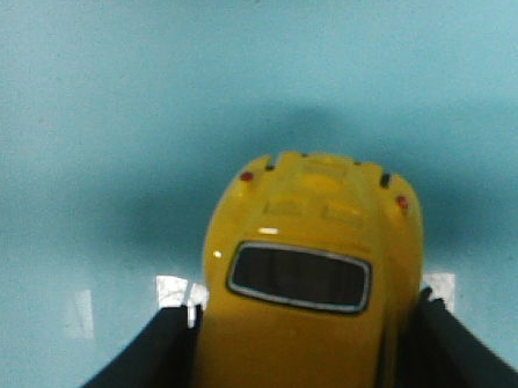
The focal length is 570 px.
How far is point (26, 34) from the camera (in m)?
0.17
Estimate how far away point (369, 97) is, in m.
0.17
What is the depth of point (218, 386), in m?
0.10
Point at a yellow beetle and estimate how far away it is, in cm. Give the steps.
Position in the image: (312, 253)
Edges: (201, 329), (396, 347)
Span in pixels = √((396 - 201)² + (347 - 329)²) = 196 px
True span ≈ 3.9 cm
Depth = focal length · true span / span in pixels = 570 · 3.9 / 196 = 11.3 cm
